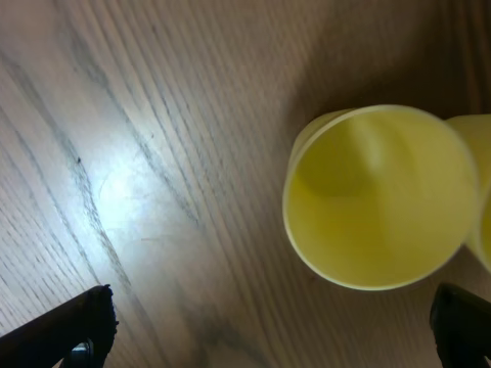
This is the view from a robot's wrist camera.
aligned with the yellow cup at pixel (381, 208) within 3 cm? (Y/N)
N
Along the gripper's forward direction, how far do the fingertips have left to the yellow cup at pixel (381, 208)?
9.7 cm from the fingertips.
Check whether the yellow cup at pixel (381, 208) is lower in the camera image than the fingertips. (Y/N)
N.
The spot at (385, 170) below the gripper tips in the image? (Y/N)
N.
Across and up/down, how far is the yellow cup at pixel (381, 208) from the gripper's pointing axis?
You'd move 6.7 cm right and 2.5 cm down.
